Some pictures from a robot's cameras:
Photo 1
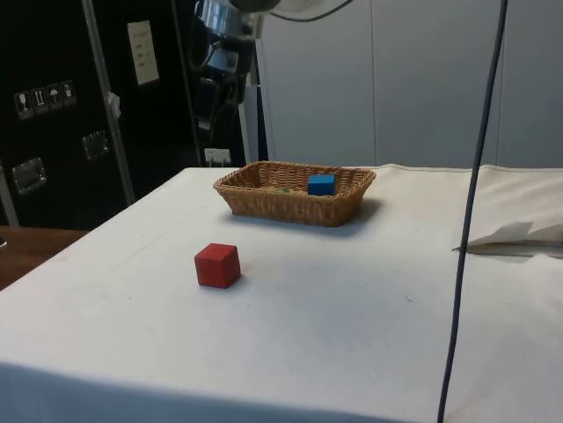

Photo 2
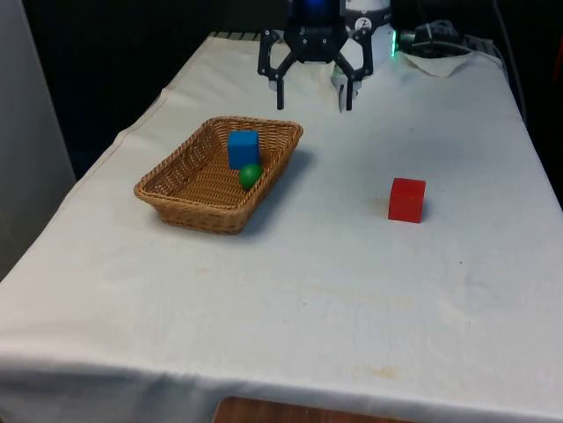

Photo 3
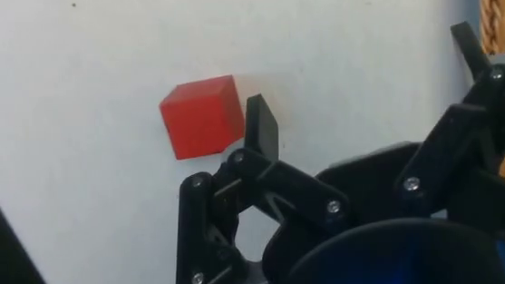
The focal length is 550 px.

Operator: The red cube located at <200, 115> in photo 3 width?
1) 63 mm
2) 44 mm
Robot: 1
